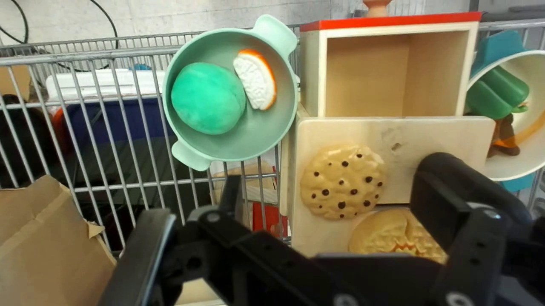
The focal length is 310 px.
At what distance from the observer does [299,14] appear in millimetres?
944

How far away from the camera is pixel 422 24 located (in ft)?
0.709

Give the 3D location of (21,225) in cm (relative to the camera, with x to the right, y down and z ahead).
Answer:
(-23.8, 6.9, 29.8)

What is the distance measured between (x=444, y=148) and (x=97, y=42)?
3.283 ft

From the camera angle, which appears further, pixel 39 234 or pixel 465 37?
pixel 39 234

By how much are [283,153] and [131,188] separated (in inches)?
7.33

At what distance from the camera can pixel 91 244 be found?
37.4cm

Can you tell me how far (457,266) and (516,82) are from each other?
294 millimetres

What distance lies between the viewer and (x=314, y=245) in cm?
26.6

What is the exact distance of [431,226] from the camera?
0.142 metres

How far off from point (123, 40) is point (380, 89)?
861 millimetres

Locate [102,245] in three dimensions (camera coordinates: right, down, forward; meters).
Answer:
(-0.211, 0.116, 0.390)

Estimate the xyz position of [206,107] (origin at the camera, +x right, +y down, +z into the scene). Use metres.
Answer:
(-0.054, -0.038, 0.259)

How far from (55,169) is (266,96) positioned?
28.1 centimetres

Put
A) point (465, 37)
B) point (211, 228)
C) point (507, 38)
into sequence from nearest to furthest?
point (211, 228), point (465, 37), point (507, 38)

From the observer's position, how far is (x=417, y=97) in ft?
0.957

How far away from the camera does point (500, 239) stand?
0.094 metres

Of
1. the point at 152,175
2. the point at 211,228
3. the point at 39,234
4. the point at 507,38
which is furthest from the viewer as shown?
the point at 152,175

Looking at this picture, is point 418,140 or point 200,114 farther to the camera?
point 200,114

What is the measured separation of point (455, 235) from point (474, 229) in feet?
0.098

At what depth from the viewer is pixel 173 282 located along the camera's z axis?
0.110m

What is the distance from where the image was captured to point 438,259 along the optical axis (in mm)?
249

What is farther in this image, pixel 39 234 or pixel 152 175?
pixel 152 175
